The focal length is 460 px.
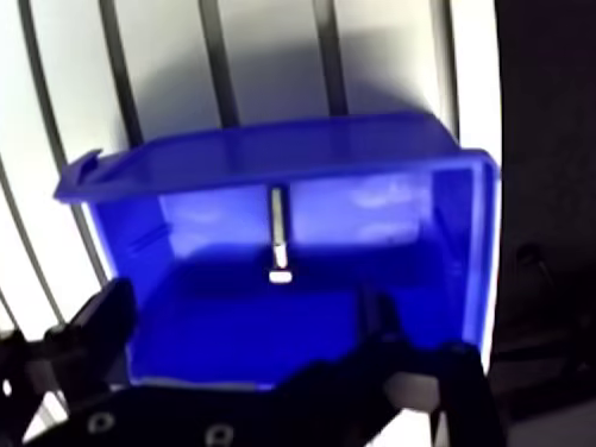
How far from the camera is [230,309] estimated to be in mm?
233

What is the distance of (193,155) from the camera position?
0.17 meters

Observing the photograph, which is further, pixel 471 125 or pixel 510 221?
pixel 510 221

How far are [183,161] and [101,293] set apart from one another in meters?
0.06

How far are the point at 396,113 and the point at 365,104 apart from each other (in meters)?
0.01

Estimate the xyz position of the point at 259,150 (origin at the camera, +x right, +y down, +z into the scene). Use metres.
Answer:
(-0.014, -0.026, 0.163)

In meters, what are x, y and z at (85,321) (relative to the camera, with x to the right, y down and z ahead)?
(-0.069, 0.031, 0.134)

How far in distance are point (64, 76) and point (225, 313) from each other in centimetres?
14.9

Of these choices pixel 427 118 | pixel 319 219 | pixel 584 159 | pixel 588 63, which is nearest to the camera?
pixel 427 118

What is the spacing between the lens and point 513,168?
1.10 metres

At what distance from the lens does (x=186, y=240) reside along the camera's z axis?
234 millimetres

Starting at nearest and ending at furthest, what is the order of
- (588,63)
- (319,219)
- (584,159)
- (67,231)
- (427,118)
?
(427,118)
(319,219)
(67,231)
(588,63)
(584,159)

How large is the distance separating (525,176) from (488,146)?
1047 mm

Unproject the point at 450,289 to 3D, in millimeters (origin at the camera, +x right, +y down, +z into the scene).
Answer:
(62, 27, 179)

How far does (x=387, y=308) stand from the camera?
145 millimetres

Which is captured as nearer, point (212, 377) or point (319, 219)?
point (212, 377)

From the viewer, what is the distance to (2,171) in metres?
0.23

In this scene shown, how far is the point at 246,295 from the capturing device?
23.7 cm

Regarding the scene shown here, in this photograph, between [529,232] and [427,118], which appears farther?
[529,232]

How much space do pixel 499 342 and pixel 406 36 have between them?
1.39m

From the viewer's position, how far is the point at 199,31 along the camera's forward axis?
18.9 centimetres

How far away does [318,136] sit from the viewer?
17.3cm

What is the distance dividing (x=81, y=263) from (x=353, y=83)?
0.18m
